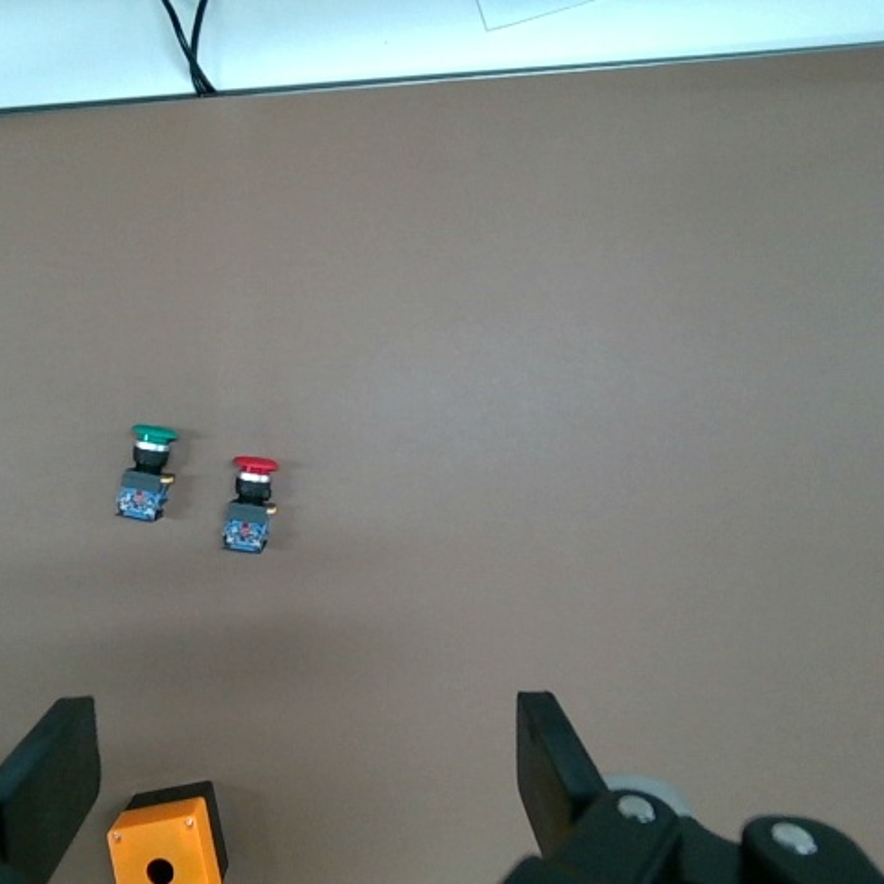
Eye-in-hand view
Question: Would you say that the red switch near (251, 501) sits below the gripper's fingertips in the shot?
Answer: no

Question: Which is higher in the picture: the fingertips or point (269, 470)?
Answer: point (269, 470)

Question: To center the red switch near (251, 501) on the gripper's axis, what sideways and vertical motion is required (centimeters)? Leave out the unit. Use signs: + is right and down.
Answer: (-7.1, 3.8)

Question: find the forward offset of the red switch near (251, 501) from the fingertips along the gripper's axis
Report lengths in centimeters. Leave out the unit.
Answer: 43.1

